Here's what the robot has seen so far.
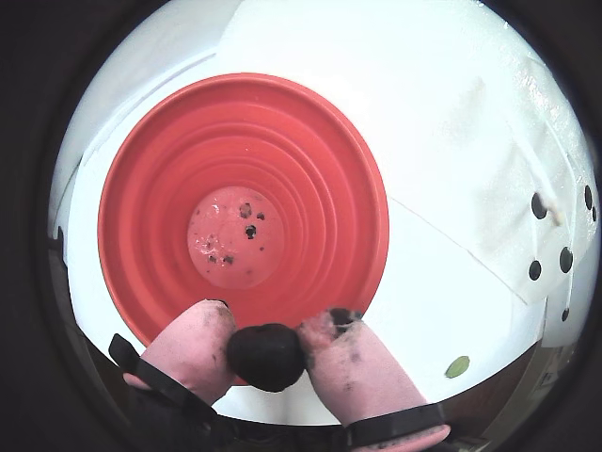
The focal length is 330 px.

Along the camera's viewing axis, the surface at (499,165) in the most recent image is 15.6 centimetres out.
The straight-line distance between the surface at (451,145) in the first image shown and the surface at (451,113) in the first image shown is 1.6 centimetres.
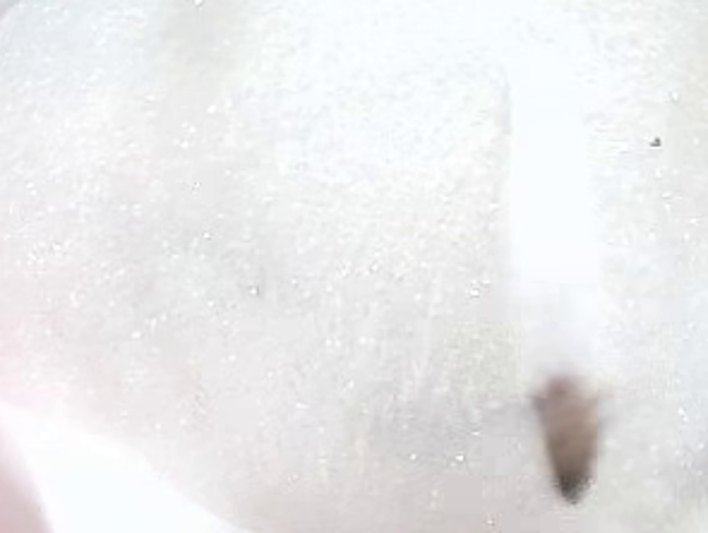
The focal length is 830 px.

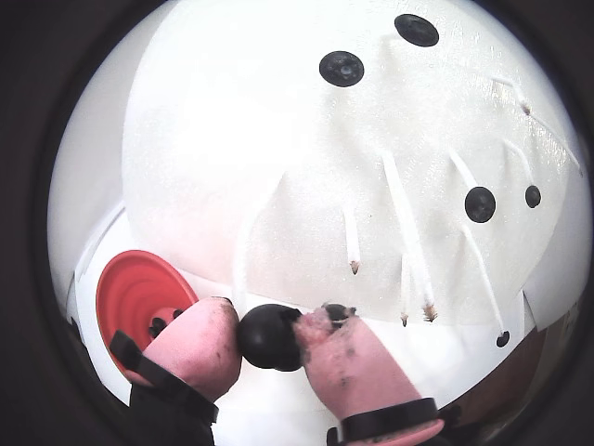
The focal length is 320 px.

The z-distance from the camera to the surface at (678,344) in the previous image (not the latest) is 14.0 centimetres.
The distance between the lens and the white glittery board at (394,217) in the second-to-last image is 14.2 centimetres.
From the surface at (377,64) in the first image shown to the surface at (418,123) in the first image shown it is 3.5 centimetres.
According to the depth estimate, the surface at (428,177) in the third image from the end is 15.5 centimetres from the camera.
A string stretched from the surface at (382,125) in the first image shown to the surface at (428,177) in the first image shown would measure 3.3 centimetres.
